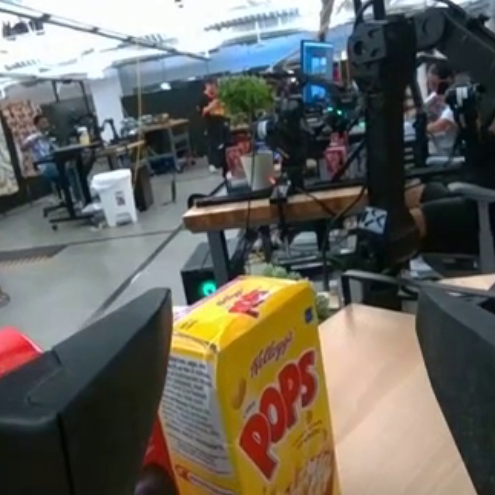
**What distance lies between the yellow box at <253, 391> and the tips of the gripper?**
102 millimeters

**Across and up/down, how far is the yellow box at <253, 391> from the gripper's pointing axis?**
11 millimeters left / 75 millimeters down

